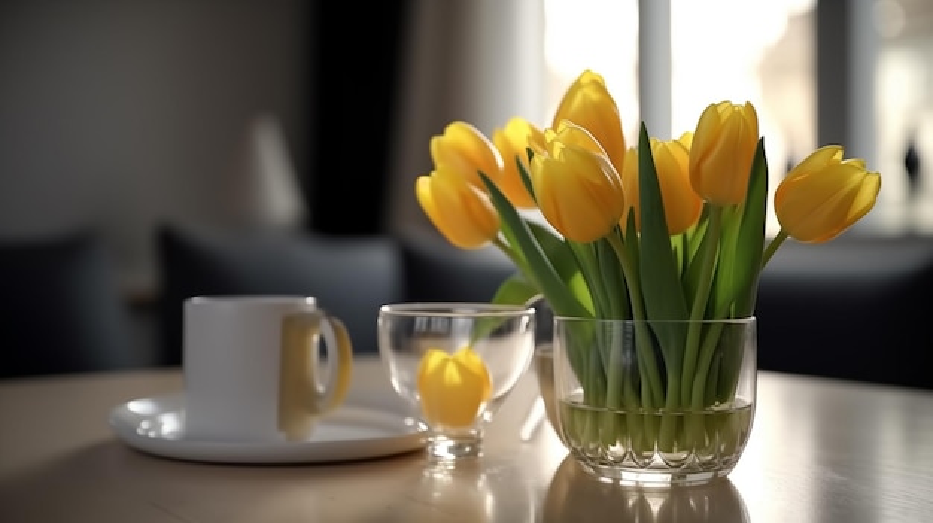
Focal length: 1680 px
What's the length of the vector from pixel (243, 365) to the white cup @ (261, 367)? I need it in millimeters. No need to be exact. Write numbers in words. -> Eleven millimetres
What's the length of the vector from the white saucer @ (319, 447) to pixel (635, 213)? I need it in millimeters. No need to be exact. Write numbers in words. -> Two hundred thirty millimetres
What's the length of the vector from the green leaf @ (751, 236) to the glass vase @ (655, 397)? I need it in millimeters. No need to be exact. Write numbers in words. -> Ninety-nine millimetres
